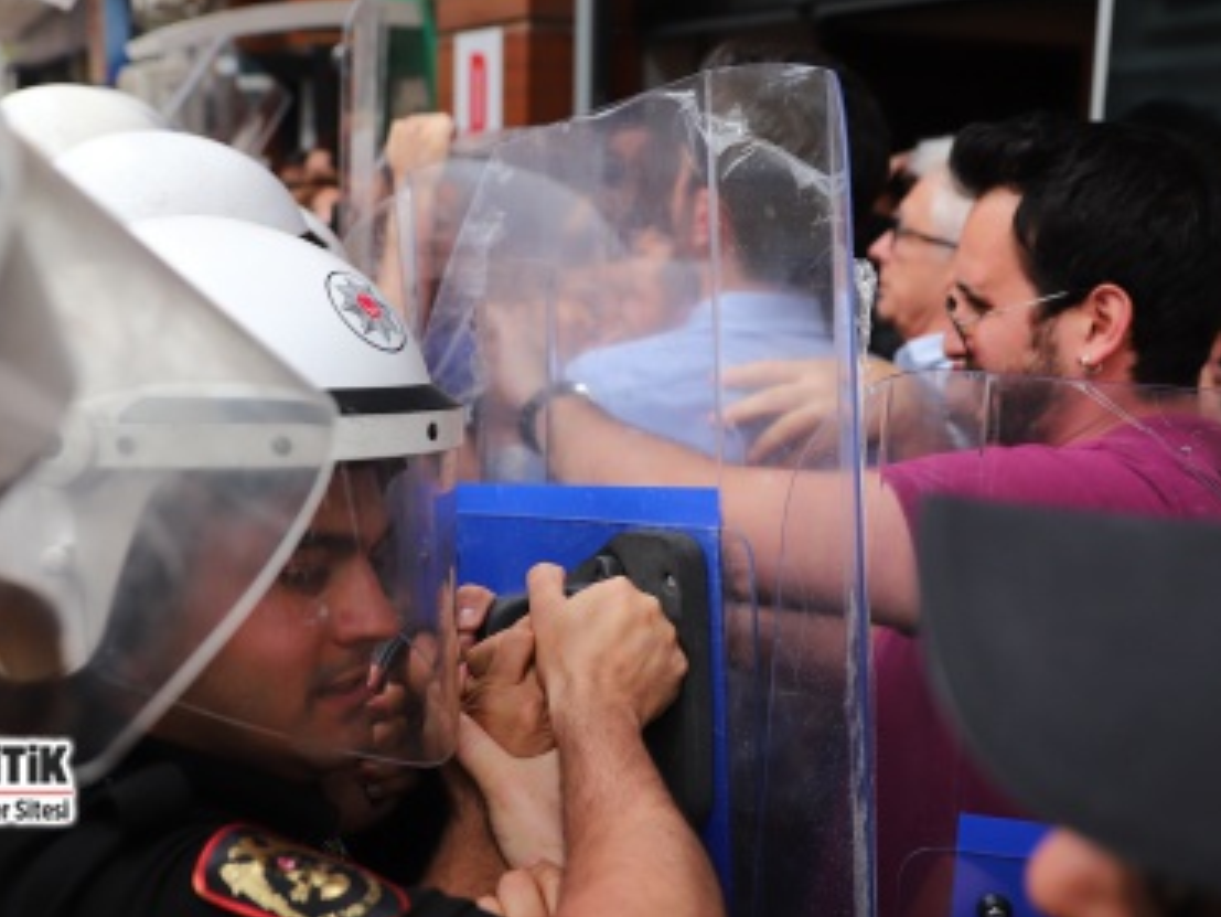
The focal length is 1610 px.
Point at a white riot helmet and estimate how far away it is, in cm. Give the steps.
Pixel: (359, 514)
Edge pixels: (286, 236), (392, 759)
Size in the image = √((392 - 286)² + (759 - 236)²) = 534 px
True size ≈ 29.3 cm
Distance from the camera = focal length × true size / size in the image = 1610 × 29.3 / 534 = 88.3 cm
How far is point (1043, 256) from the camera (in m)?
1.276
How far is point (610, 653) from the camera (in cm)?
86.2
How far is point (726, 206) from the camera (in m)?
0.911
